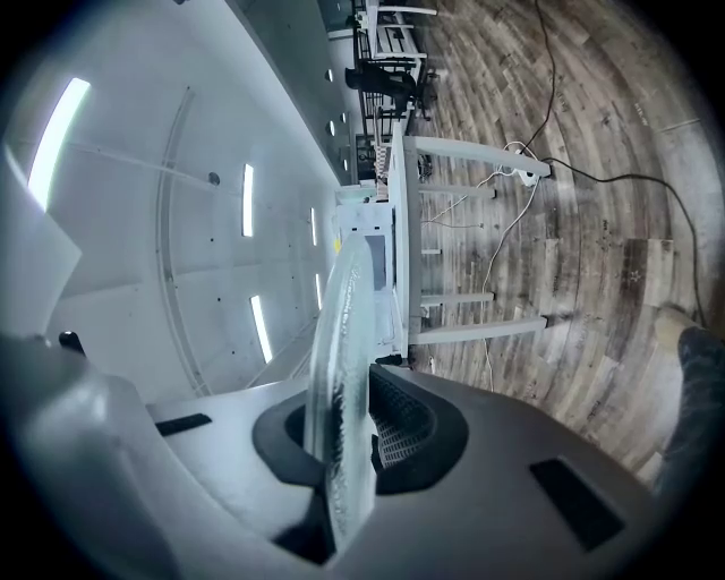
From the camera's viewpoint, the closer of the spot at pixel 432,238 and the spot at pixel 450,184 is the spot at pixel 450,184.
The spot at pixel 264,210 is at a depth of 3.72 metres.
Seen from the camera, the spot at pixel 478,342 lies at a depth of 1.25 metres.
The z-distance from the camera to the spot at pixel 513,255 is 0.84 metres.
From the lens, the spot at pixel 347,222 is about 0.72 metres away.
